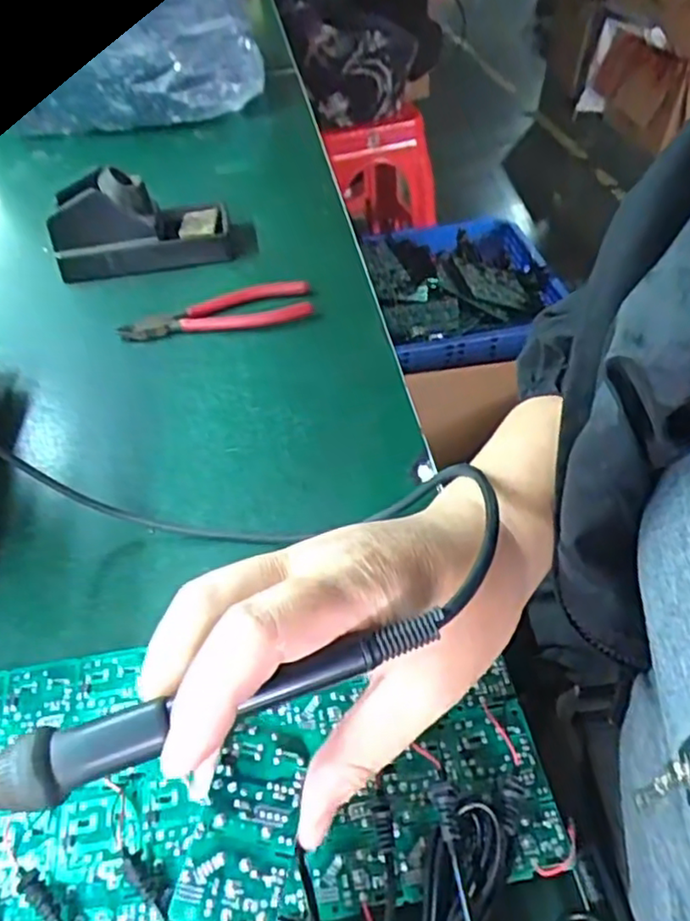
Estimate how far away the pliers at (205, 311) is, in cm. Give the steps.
Edges: (117, 332), (307, 301)
Real size parallel to the image plane ≈ 15.0 cm
Size in the image = √((307 - 117)² + (332 - 301)²) = 193 px
Focal length ≈ 660 px
Distance from the camera = focal length · real size / size in the image = 660 · 15.0 / 193 = 51.3 cm
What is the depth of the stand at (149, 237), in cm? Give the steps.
Edges: (48, 233), (223, 207)
Real size parallel to the image plane ≈ 14.8 cm
Size in the image = √((223 - 48)² + (233 - 207)²) = 177 px
Distance from the camera = focal length · real size / size in the image = 660 · 14.8 / 177 = 55.2 cm
